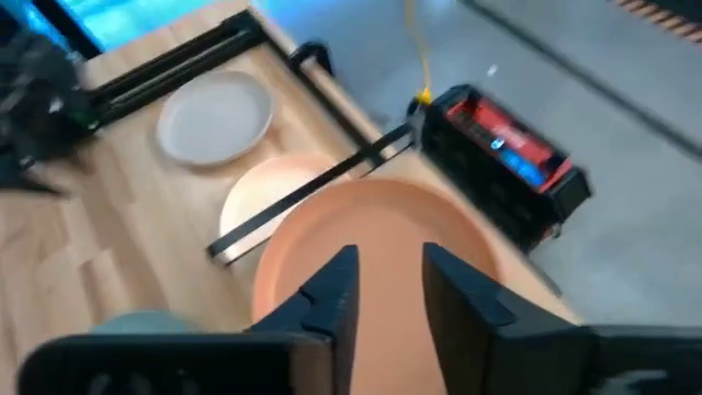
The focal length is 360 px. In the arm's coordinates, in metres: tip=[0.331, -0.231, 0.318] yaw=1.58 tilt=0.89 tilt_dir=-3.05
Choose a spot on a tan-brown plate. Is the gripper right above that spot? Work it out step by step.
Tan-brown plate: at (386, 215)
Where the gripper would land: (397, 344)
Gap right in the image ≈ -0.004 m
Gap up in the image ≈ 0.105 m
Image right, in the arm's axes = (cos(yaw), sin(yaw)) = (cos(1.58), sin(1.58)) = (-0.009, 1.000)
Image up, in the arm's axes = (-sin(yaw), cos(yaw)) = (-1.000, -0.009)
Move = gap right · image right + gap up · image up = -0.004 · (-0.009, 1.000) + 0.105 · (-1.000, -0.009) = (-0.105, -0.005) m
Goal = tip + move = (0.331, -0.231) + (-0.105, -0.005) = (0.226, -0.236) m
Distance to move = √((-0.105)² + (-0.005)²) = 0.105 m
Lined up (within 0.02 m)? 0.105 ≥ 0.02, so no
